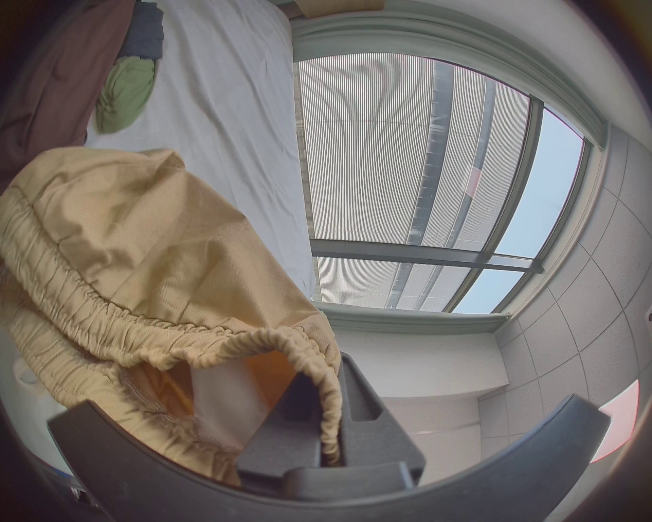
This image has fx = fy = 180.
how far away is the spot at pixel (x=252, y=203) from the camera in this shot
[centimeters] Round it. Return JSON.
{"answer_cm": 55}

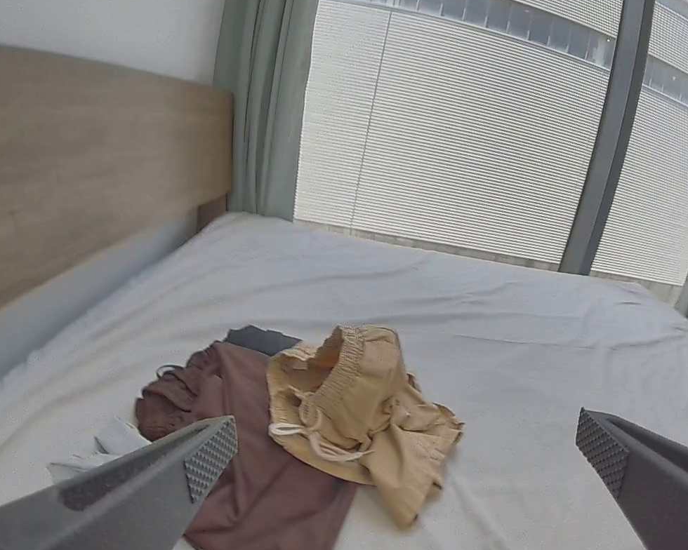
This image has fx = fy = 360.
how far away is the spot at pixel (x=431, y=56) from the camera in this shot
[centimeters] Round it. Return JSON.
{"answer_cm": 132}

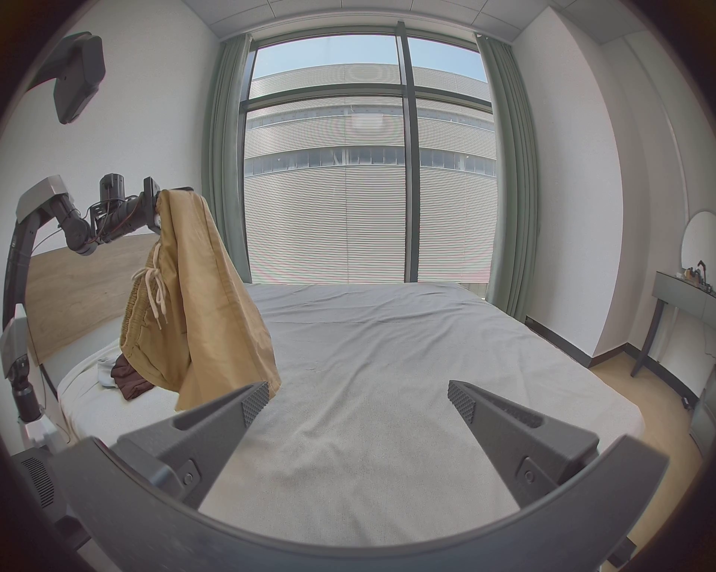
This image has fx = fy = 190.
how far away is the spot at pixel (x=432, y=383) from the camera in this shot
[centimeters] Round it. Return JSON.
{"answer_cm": 46}

